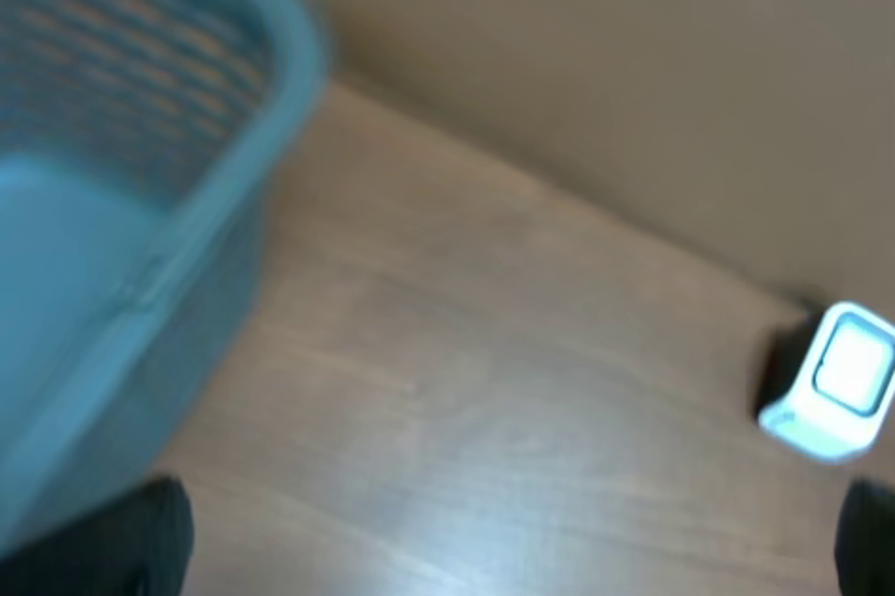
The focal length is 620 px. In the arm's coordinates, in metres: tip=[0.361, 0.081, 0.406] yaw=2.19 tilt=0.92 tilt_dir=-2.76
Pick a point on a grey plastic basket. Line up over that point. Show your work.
Grey plastic basket: at (114, 70)
Where the gripper would land: (339, 559)
Gap right in the picture ≈ -0.172 m
Gap up in the picture ≈ 0.258 m
Picture right, in the arm's axes = (cos(yaw), sin(yaw)) = (cos(2.19), sin(2.19)) = (-0.580, 0.814)
Picture up, in the arm's axes = (-sin(yaw), cos(yaw)) = (-0.814, -0.580)
Move = gap right · picture right + gap up · picture up = -0.172 · (-0.580, 0.814) + 0.258 · (-0.814, -0.580) = (-0.110, -0.290) m
Goal = tip + move = (0.361, 0.081) + (-0.110, -0.290) = (0.251, -0.209) m
Length of the move = √((-0.110)² + (-0.290)²) = 0.310 m
Lined up before moving (within 0.02 m)? 0.310 ≥ 0.02, so no
